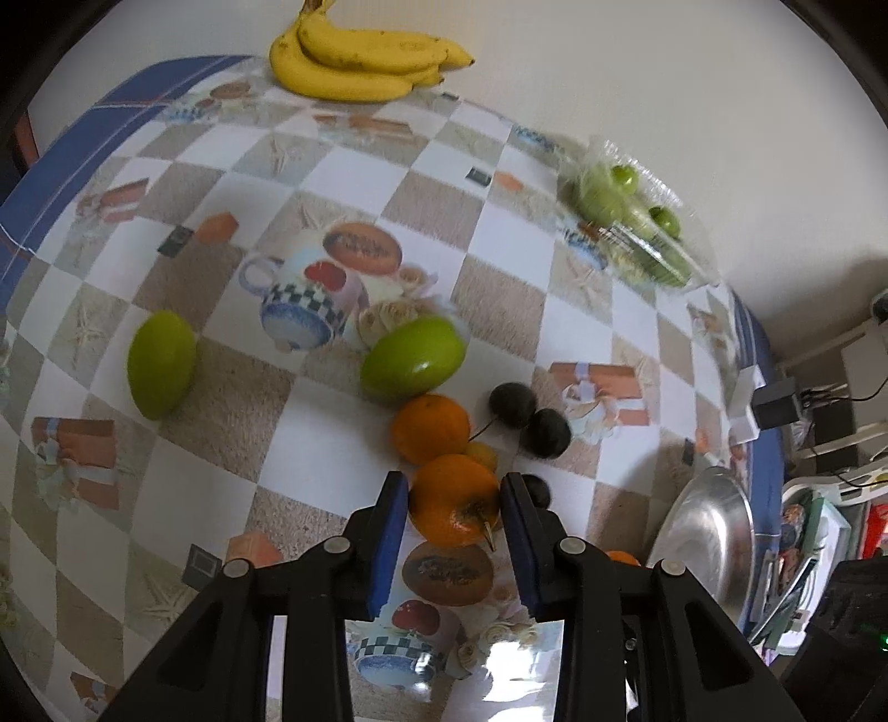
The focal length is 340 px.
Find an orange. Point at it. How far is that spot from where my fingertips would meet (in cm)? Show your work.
Where the fingertips would meet: at (449, 479), depth ≈ 13.1 cm
Orange: at (430, 427), depth ≈ 15.5 cm
Forward = object depth - fingertip depth = 15.5 - 13.1 = 2.4 cm
Right of the fingertips ≈ -0.9 cm
Down from the fingertips ≈ -1.8 cm
Distance = √(forward² + right² + down²) = √(2.4² + (-0.9)² + (-1.8)²) = 3.1 cm
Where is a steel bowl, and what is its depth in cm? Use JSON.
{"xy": [707, 532], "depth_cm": 24.5}
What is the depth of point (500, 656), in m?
0.159
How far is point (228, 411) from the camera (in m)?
0.151
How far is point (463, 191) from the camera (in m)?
0.242
